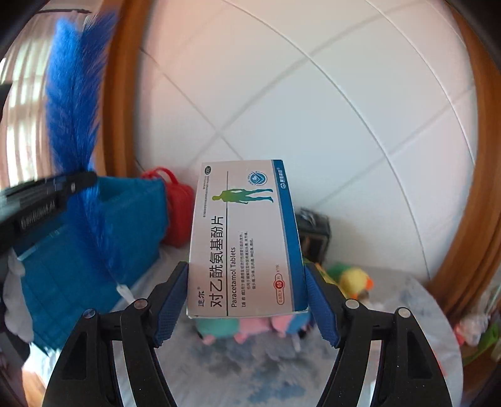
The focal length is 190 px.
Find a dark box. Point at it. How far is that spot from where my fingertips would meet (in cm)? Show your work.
Where the fingertips would meet: at (248, 266), depth ≈ 12.9 cm
Dark box: at (313, 235), depth ≈ 56.6 cm
Ahead = object depth - fingertip depth = 56.6 - 12.9 = 43.7 cm
Right of the fingertips ≈ 20.3 cm
Down from the fingertips ≈ 3.1 cm
Total distance = √(ahead² + right² + down²) = √(43.7² + 20.3² + 3.1²) = 48.3 cm
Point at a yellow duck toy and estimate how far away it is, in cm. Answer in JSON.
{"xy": [355, 280], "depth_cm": 43.2}
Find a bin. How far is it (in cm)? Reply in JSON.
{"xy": [136, 224], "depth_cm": 45.3}
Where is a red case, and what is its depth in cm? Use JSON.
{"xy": [178, 210], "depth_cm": 66.4}
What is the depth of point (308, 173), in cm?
63.0
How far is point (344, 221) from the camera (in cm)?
65.0
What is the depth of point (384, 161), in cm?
52.1
